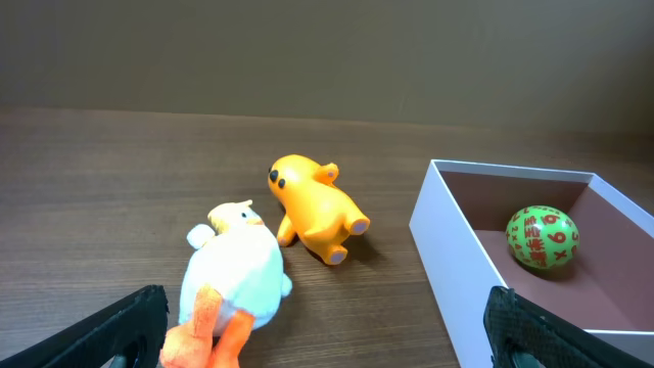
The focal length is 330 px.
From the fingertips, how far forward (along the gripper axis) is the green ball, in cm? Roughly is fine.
roughly 20cm
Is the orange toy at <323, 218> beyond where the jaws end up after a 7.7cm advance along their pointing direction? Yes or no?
yes
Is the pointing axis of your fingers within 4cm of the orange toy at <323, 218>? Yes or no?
no
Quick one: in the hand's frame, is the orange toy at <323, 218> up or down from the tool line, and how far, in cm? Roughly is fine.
9cm down
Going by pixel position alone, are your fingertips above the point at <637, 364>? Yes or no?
yes
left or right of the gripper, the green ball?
right
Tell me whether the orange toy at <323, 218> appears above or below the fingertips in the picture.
above
